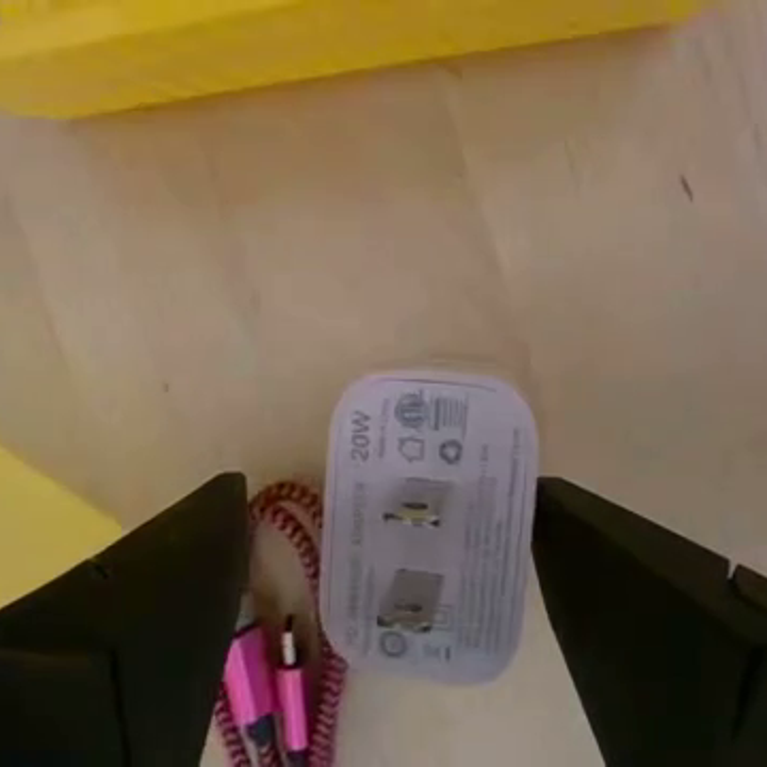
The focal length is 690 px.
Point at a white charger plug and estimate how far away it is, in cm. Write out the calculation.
Position in the image: (427, 529)
Endpoints: (417, 678), (437, 372)
Span in the image = sqrt((437 - 417)**2 + (678 - 372)**2) = 307 px
True span ~ 4.2 cm
Depth = focal length * true span / span in the image = 690 * 4.2 / 307 = 9.4 cm
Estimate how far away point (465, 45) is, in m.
0.12
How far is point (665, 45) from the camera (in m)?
0.12
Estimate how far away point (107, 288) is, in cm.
15.1
